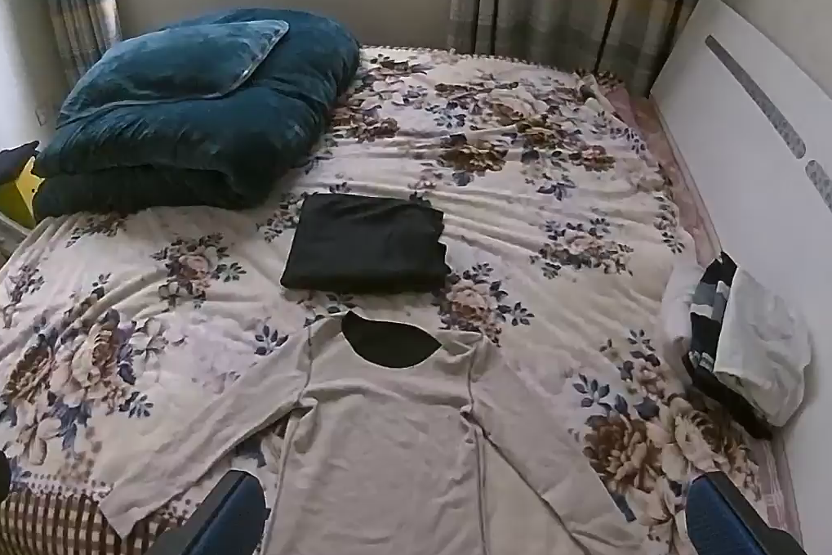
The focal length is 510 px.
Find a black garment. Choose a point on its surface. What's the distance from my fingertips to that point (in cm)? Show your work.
Where the fingertips would meet: pixel (480, 467), depth ≈ 12.9 cm
Black garment: pixel (354, 244), depth ≈ 98.6 cm
Ahead = object depth - fingertip depth = 98.6 - 12.9 = 85.7 cm
Right of the fingertips ≈ -24.5 cm
Down from the fingertips ≈ -20.4 cm
Total distance = sqrt(ahead^2 + right^2 + down^2) = sqrt(85.7^2 + (-24.5)^2 + (-20.4)^2) = 91.4 cm
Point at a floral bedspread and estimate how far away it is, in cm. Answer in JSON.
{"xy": [109, 325], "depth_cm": 81.4}
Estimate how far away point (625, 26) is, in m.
1.575
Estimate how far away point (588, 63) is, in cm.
172.3
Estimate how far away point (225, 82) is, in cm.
99.8
